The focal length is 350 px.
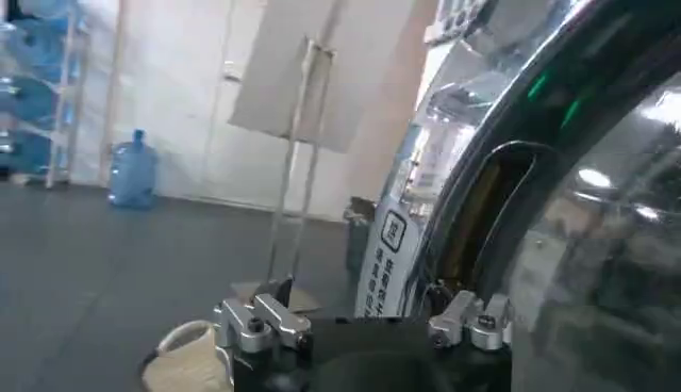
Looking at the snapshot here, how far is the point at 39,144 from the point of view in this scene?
1.727m

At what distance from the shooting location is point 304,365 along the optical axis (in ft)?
0.414

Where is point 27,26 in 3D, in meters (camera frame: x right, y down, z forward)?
(-1.483, -0.819, 1.615)

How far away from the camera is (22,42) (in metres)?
1.616

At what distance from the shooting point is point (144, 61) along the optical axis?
194.8cm

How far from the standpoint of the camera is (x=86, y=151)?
1.931 m

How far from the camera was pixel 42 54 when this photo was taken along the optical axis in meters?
1.657

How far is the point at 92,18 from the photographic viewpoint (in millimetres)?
1817

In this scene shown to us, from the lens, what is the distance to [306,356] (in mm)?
129

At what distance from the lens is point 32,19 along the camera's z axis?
162.6 centimetres
